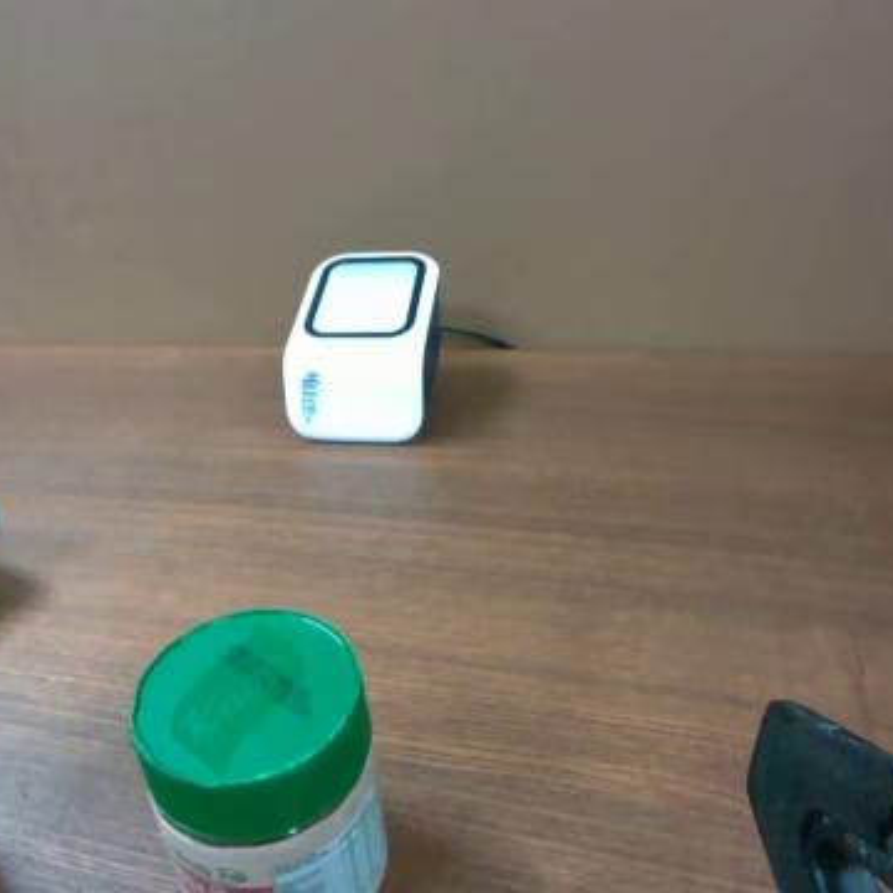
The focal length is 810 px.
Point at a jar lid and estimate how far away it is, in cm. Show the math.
Position in the image: (254, 720)
Edge pixels: (140, 755), (364, 699)
Apparent size = sqrt((364 - 140)**2 + (755 - 699)**2) = 231 px
Real size ~ 6.0 cm
Distance = focal length * real size / apparent size = 810 * 6.0 / 231 = 21.0 cm
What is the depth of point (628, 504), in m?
0.434
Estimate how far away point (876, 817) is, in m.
0.073
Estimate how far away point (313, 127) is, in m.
0.588
